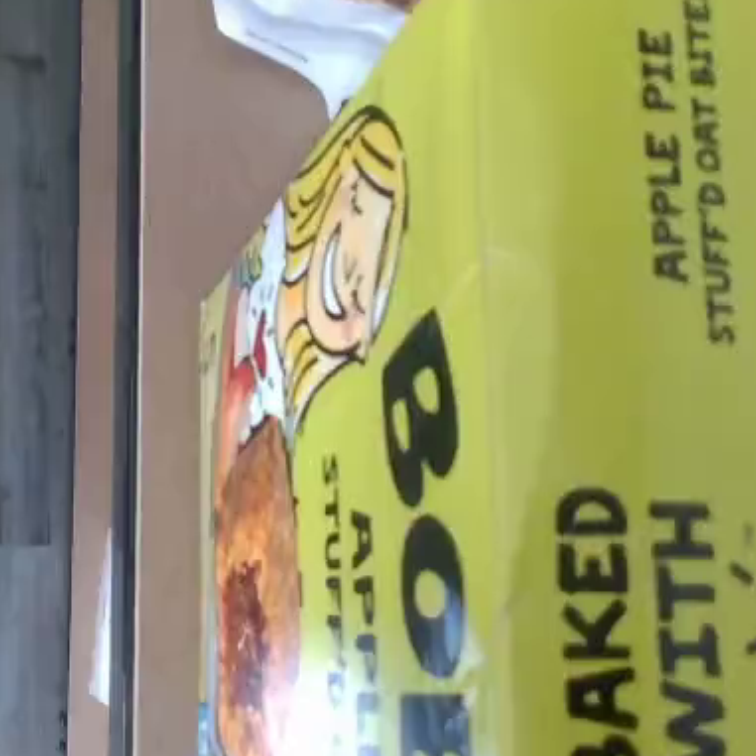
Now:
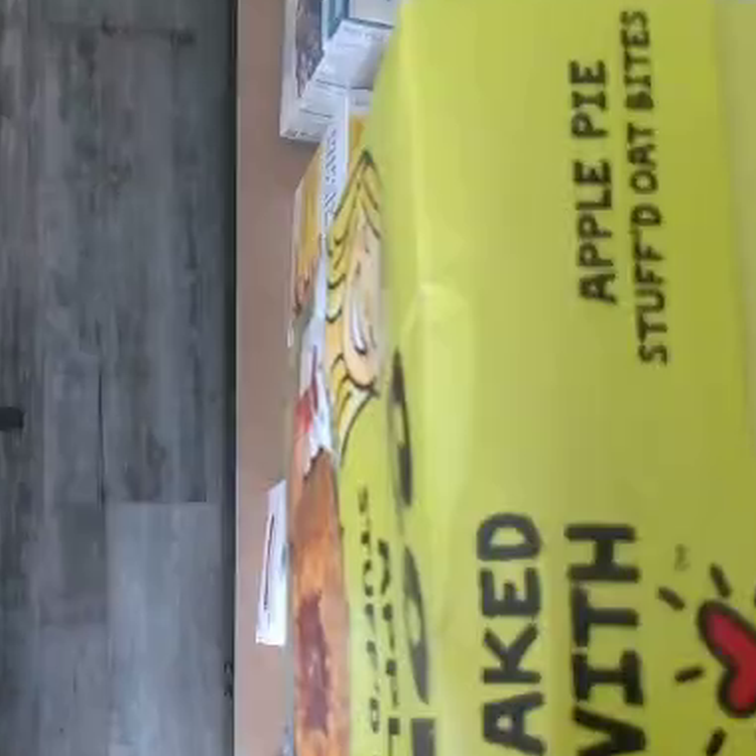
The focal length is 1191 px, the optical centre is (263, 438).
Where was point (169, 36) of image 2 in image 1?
[17, 63]
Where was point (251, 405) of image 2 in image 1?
[89, 445]
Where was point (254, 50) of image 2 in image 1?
[98, 77]
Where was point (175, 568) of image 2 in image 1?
[15, 615]
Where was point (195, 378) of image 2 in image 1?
[40, 415]
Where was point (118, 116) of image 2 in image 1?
out of view
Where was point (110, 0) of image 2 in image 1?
out of view
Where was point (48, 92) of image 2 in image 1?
out of view
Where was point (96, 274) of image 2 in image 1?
out of view
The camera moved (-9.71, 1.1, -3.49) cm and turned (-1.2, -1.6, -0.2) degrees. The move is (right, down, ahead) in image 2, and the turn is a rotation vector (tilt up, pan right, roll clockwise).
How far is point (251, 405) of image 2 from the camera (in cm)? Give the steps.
Match in image 1: (89, 445)
Lens distortion: small
Without the rotation = (89, 445) rotated by (1.2, 1.6, 0.2) degrees = (123, 420)
Parallax in x = 123 - 251 = -128 px
Pixels from centre = 123 - 263 = -140 px
Depth = (focal length × move right - pixels from centre × move ahead) / parallax = (1191 × (-9.71) - (-140) × (-3.49)) / (-128) = (-11564.61 - 488.6) / (-128) = -12053.21 / (-128) = 94.2 cm
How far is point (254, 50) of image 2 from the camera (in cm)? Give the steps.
Match in image 1: (98, 77)
Lens distortion: small
Without the rotation = (98, 77) rotated by (1.2, 1.6, 0.2) degrees = (132, 50)
Parallax in x = 132 - 254 = -122 px
Pixels from centre = 132 - 263 = -131 px
Depth = (focal length × move right - pixels from centre × move ahead) / parallax = (1191 × (-9.71) - (-131) × (-3.49)) / (-122) = (-11564.61 - 457.19) / (-122) = -12021.8 / (-122) = 98.5 cm
